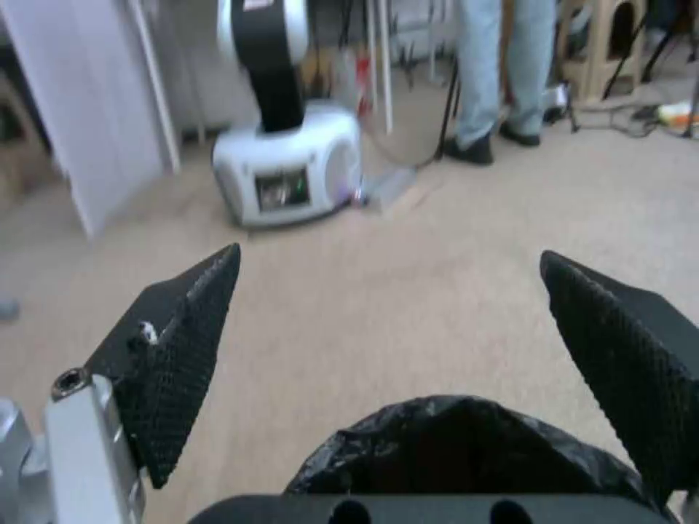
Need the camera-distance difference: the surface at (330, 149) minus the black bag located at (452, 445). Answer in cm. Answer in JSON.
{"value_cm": 81}
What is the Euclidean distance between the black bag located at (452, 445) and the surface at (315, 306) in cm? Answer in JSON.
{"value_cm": 58}
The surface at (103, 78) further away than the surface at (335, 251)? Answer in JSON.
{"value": true}
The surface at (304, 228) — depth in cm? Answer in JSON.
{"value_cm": 113}
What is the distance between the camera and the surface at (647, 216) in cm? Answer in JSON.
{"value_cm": 93}
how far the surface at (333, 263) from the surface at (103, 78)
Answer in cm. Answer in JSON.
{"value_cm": 121}
